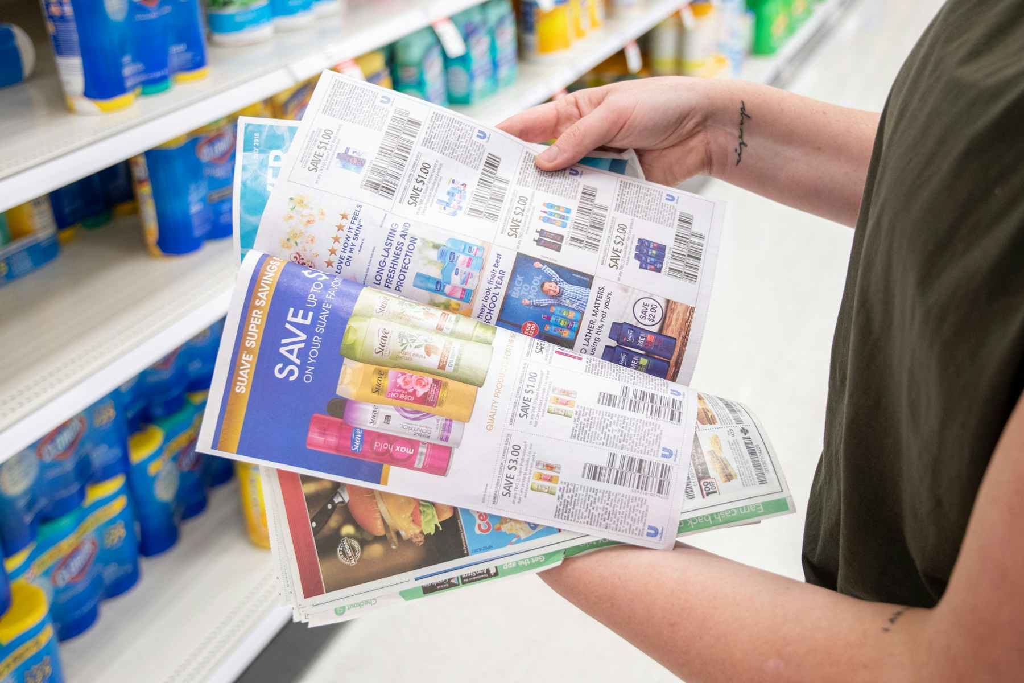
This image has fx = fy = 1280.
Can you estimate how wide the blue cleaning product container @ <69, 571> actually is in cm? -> about 10cm
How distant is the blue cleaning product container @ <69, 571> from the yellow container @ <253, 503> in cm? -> about 32cm
